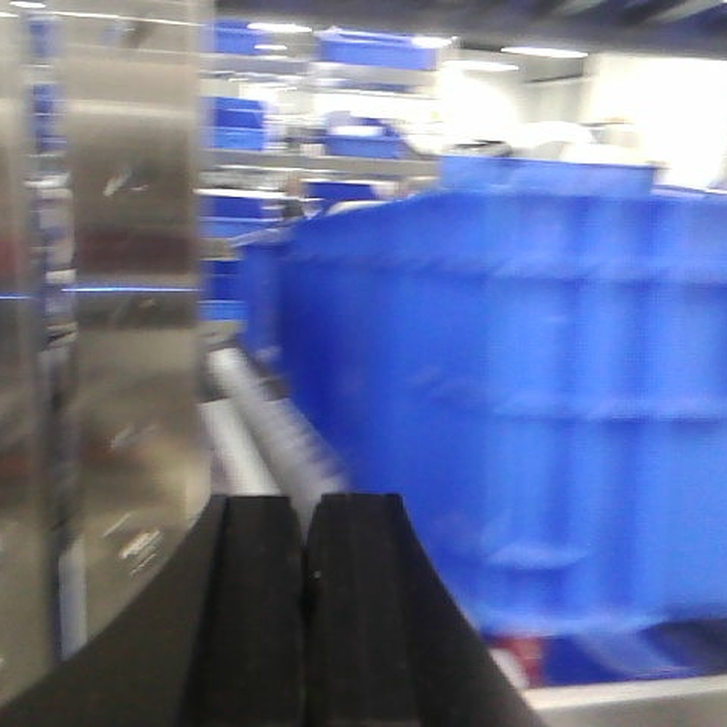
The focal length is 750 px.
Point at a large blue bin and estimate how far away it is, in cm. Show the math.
Pixel: (556, 367)
Edges: (536, 190), (536, 632)
Span in the image = 632 − 190 = 442 px
True span ≈ 16.1 cm
Depth = focal length × true span / span in the image = 750 × 16.1 / 442 = 27.3 cm
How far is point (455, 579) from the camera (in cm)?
29.2
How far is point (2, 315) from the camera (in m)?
0.25
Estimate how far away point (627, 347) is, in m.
0.26
